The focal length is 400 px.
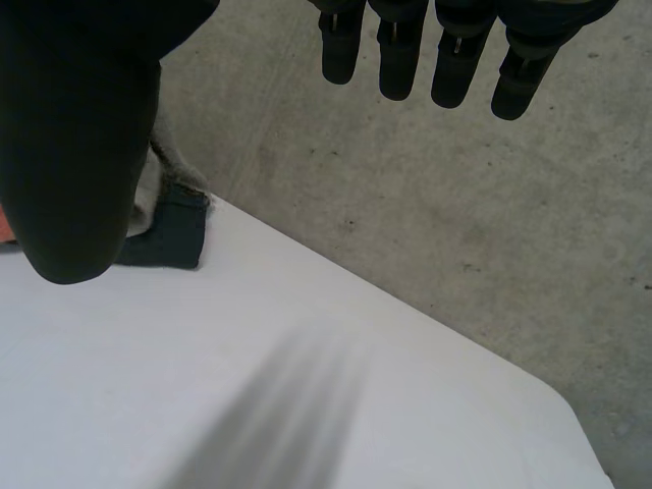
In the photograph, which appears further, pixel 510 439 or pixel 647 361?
pixel 647 361

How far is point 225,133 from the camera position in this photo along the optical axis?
70.8 centimetres

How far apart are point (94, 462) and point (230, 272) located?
28.4 cm

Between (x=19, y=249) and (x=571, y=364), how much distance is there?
754 millimetres

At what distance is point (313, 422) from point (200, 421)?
0.323 ft

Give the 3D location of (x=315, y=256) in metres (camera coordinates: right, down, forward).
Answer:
(-0.012, 0.026, 0.688)

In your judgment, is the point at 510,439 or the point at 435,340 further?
the point at 435,340

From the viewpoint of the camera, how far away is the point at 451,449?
39.1 cm

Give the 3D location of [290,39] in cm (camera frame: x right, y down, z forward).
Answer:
(-5.1, -32.3, 63.8)

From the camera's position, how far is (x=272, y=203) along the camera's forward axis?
715 mm

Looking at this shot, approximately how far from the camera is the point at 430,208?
641mm

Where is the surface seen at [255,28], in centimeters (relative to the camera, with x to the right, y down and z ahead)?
(-11.0, -34.8, 65.0)

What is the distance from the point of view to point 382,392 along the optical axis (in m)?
0.427

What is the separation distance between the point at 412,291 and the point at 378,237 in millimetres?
108

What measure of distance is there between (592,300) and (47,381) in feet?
2.248

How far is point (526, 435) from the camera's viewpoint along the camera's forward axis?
0.475 m

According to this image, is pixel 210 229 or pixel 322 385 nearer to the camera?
pixel 322 385

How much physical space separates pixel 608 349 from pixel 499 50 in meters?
0.481

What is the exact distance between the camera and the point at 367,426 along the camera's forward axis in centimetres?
37.0

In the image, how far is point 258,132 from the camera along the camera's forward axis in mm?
691

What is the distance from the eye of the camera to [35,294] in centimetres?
33.2
